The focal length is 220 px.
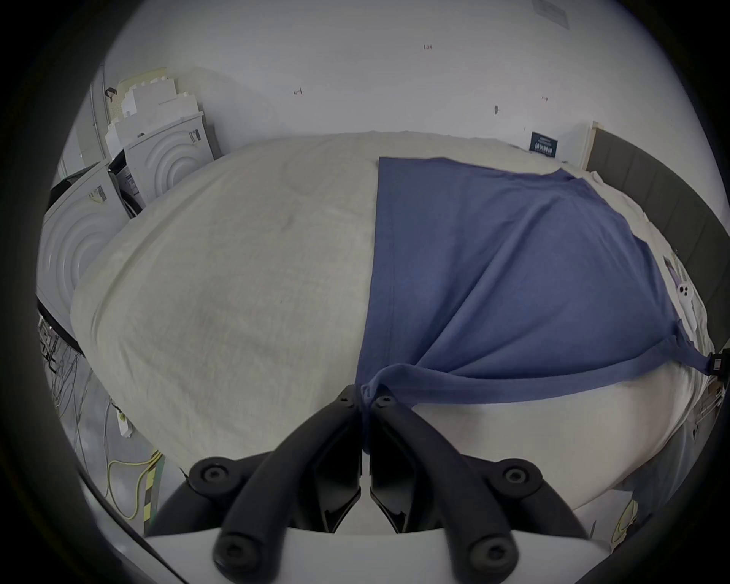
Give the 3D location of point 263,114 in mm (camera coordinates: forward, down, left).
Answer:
(836, -995, 572)

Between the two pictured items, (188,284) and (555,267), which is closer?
(555,267)

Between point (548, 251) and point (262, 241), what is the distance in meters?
0.36

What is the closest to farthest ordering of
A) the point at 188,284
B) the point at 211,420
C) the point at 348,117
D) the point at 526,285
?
the point at 211,420 → the point at 526,285 → the point at 188,284 → the point at 348,117

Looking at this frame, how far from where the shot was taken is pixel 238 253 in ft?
0.77

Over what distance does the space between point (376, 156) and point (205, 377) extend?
517 mm

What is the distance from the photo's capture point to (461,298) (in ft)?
0.56

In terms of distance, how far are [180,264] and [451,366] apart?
355 millimetres

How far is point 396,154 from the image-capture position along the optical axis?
17.61 inches

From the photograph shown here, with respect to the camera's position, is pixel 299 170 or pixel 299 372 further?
pixel 299 170

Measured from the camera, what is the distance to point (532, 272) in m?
0.18

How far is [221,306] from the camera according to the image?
183 mm

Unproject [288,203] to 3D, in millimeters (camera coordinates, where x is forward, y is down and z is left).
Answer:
(305, -139, 122)

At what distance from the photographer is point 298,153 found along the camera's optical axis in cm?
52.9

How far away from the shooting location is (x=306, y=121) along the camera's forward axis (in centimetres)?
86.9

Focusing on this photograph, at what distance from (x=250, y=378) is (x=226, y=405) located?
3.0 centimetres

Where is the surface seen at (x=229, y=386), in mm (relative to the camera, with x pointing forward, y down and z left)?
(134, 72, 105)

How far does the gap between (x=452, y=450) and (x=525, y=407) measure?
107 millimetres

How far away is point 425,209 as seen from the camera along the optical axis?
0.26 meters

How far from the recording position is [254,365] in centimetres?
14.6

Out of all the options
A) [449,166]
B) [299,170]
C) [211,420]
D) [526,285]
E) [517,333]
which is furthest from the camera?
[299,170]

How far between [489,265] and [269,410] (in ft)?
0.73

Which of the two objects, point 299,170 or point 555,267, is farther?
point 299,170
